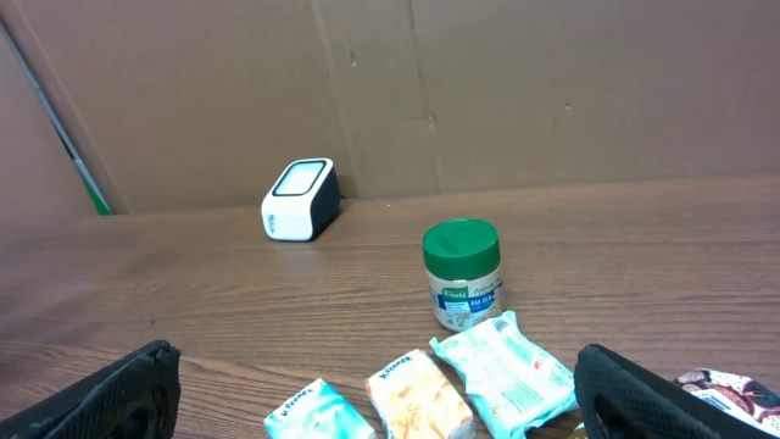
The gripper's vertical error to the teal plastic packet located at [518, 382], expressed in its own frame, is 14.0 centimetres down.
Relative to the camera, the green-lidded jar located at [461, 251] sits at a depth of 32.1 centimetres.
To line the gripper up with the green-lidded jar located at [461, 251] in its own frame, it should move 5.9 centimetres to the right and 8.7 centimetres down.
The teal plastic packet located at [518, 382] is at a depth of 26.5 centimetres.
